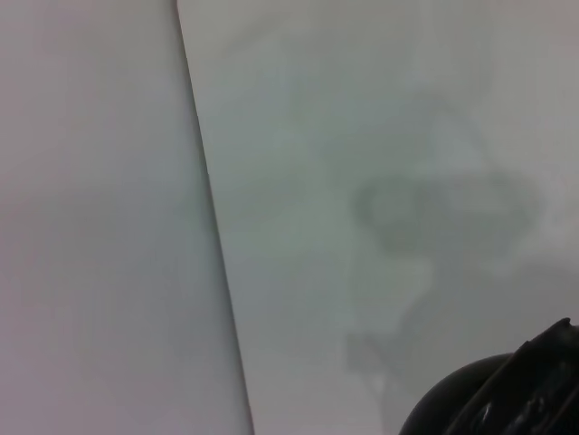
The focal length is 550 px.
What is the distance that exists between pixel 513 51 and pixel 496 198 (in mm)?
88

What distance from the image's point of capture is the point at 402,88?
1.214 ft

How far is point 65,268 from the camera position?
32.9 cm

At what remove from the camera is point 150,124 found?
425mm

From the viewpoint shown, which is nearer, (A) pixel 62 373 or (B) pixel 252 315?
(A) pixel 62 373

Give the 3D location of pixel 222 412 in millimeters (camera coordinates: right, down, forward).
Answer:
(-46, 144, 415)

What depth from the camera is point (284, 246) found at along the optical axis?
1.390 ft

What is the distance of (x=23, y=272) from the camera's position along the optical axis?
0.31m

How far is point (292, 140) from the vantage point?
0.42 meters

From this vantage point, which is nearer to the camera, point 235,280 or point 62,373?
point 62,373

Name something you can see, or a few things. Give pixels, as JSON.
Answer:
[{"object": "black teapot", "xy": [492, 399]}]

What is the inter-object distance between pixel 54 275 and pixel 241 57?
226mm

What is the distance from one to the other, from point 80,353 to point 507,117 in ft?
0.95

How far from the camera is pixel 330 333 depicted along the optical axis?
0.40 m

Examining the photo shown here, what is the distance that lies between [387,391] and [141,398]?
0.536 ft

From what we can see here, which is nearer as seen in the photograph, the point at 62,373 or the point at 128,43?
the point at 62,373

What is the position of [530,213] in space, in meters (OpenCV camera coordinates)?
(0.146, -0.004, 0.328)

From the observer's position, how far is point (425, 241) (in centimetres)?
36.2
